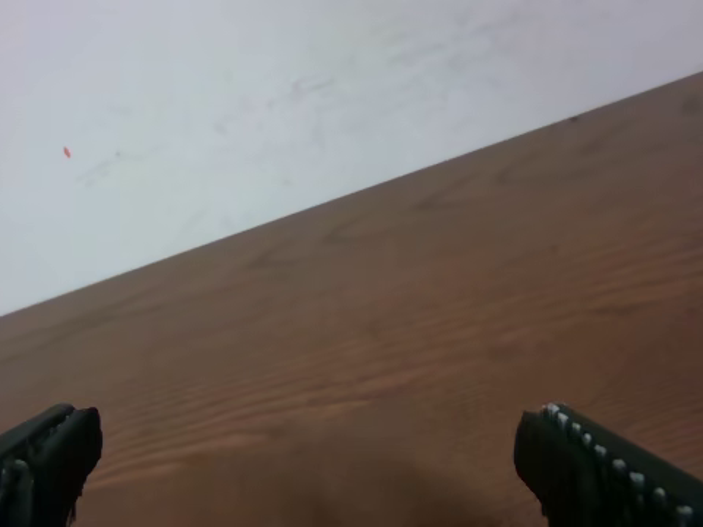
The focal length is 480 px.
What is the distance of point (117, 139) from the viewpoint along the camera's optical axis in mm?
535

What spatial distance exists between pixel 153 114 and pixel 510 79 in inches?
17.27

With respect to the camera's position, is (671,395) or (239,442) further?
(239,442)

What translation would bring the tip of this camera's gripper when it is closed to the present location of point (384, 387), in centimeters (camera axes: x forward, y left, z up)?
(23.9, -3.1, -5.2)

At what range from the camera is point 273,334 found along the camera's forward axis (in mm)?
415

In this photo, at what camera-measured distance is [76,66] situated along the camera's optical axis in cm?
49.2

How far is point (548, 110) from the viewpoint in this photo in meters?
0.643

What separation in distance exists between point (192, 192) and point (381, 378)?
369mm

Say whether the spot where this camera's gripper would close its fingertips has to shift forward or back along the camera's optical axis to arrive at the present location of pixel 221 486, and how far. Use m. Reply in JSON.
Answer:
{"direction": "forward", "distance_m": 0.200}

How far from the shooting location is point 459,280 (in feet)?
1.362

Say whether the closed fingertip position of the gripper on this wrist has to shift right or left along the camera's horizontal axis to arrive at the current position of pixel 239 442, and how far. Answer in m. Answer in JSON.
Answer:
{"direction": "left", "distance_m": 0.069}

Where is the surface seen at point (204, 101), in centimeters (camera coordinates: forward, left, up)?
(53.9, 17.2, 18.8)

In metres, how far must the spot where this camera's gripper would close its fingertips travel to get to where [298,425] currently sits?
0.243

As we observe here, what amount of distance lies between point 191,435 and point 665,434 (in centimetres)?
29.3

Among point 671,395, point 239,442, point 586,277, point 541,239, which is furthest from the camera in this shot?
point 541,239

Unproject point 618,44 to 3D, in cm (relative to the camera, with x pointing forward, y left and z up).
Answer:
(62.5, -33.4, 27.6)

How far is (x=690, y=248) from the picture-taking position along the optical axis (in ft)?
1.241

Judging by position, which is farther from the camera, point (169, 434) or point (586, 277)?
point (586, 277)

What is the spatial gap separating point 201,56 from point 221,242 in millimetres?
222

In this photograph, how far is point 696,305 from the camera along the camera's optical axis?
33.0 cm

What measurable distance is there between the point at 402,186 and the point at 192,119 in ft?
0.874

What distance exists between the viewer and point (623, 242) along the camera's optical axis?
405 millimetres

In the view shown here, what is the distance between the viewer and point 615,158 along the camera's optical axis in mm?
526

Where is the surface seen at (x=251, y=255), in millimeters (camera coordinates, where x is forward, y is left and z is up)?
(556, 120, 10)

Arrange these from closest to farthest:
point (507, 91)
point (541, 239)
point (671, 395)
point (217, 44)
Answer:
point (671, 395), point (541, 239), point (217, 44), point (507, 91)

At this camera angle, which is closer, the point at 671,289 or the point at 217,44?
the point at 671,289

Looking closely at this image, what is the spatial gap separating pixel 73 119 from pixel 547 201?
20.48 inches
